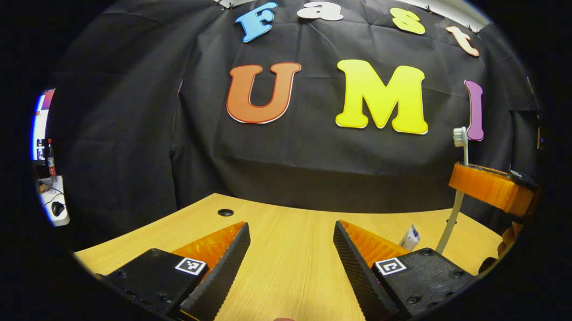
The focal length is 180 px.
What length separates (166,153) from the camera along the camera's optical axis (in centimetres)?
55.3

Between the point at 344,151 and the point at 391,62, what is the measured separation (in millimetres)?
434

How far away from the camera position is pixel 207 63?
56.5cm

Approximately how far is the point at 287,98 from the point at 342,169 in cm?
33.1

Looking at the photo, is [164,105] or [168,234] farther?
[164,105]

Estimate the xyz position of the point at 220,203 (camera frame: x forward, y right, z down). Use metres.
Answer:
(0.523, -0.218, 0.162)

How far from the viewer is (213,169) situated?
63.2 cm

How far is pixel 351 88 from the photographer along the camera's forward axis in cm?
50.5

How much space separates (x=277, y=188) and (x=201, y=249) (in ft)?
1.639

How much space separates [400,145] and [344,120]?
8.55 inches

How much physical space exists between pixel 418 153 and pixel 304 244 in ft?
1.613

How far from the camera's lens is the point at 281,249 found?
1.065ft

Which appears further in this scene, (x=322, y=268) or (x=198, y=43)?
(x=198, y=43)

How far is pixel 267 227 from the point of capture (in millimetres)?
415

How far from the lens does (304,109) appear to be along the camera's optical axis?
1.823 feet

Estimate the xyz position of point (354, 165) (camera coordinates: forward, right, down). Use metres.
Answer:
(0.526, 0.222, 0.019)

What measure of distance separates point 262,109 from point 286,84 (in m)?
0.136

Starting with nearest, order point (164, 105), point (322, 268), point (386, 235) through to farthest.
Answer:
1. point (322, 268)
2. point (386, 235)
3. point (164, 105)

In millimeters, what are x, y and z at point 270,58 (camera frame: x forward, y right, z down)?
(576, -70, -464)

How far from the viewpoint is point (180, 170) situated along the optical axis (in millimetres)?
613

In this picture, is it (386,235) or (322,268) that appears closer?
(322,268)

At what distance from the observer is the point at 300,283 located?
0.733 feet

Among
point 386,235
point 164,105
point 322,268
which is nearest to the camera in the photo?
point 322,268
